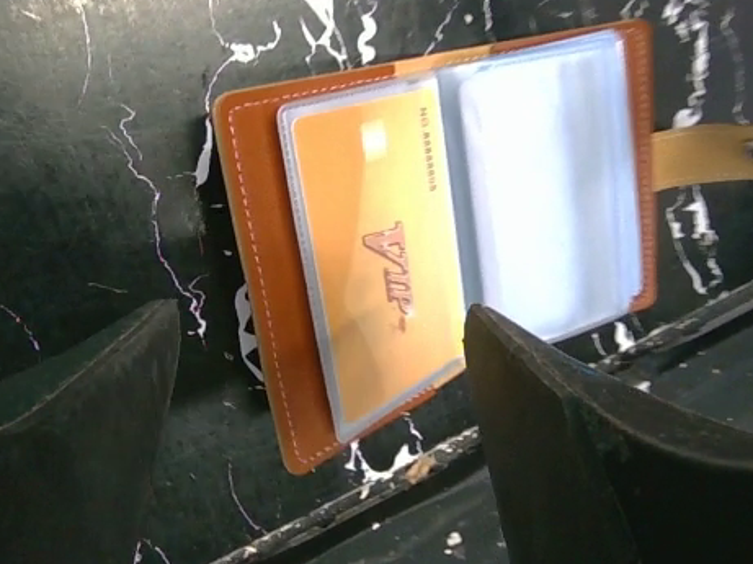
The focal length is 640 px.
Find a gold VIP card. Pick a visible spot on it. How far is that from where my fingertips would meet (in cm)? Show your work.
Where the fingertips would meet: at (319, 320), depth ≈ 14.9 cm
Gold VIP card: at (366, 170), depth ≈ 17.4 cm
Forward = object depth − fingertip depth = 17.4 − 14.9 = 2.5 cm
Right of the fingertips ≈ 1.2 cm
Down from the fingertips ≈ -3.8 cm
Total distance = √(forward² + right² + down²) = √(2.5² + 1.2² + (-3.8)²) = 4.7 cm
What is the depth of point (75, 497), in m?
0.088
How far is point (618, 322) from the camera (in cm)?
24.8
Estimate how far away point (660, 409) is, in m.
0.086
